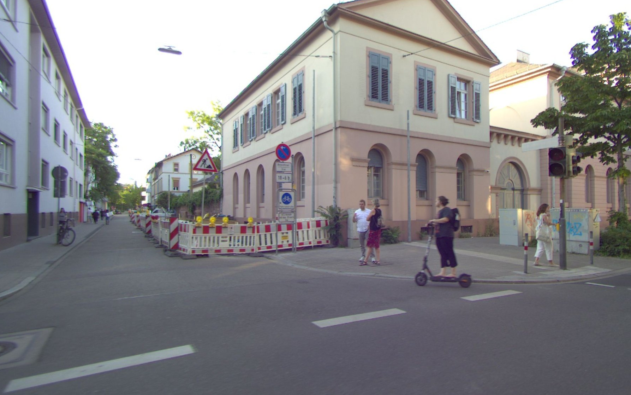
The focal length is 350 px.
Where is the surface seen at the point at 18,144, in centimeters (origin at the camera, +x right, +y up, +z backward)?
(-1267, 216, -1490)

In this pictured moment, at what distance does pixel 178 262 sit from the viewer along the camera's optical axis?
943 centimetres

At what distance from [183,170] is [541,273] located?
70.1m

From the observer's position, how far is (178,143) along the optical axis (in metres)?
36.5

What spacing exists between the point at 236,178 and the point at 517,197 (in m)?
18.4

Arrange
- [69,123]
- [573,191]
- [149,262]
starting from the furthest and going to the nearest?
1. [69,123]
2. [573,191]
3. [149,262]

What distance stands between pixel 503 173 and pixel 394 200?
903 cm

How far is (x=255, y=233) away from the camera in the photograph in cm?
1189

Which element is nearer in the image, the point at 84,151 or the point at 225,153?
the point at 225,153

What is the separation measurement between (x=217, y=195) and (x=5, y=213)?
49.7 ft

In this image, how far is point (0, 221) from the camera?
1281cm

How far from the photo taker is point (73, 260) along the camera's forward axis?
9.78 m

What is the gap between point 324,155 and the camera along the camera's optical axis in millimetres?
14066

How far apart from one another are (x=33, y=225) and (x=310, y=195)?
14.6 meters

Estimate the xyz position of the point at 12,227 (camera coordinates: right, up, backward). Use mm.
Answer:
(-12130, -1174, -13943)

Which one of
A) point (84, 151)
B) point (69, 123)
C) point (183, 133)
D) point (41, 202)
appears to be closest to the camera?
point (41, 202)

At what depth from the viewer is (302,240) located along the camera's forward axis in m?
12.6

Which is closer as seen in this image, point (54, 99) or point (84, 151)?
point (54, 99)

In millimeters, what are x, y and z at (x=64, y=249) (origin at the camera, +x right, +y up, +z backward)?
(-9178, -1817, -12694)

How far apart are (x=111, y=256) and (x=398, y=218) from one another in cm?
1055

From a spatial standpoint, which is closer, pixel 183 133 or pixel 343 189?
pixel 343 189

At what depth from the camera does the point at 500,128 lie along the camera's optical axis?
1865 centimetres

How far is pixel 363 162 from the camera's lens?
13.8 metres
